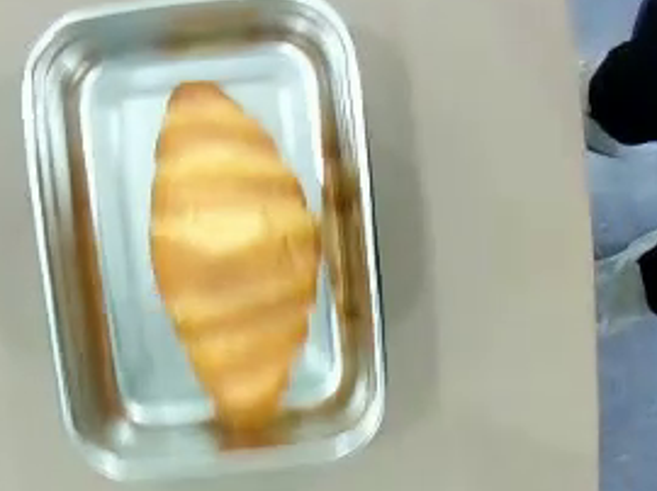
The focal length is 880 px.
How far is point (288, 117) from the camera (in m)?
0.368
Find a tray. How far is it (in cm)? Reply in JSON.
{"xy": [103, 71], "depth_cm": 36.8}
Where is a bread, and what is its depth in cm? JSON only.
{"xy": [232, 229], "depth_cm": 33.4}
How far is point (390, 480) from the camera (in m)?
0.402
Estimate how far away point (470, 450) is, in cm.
39.7
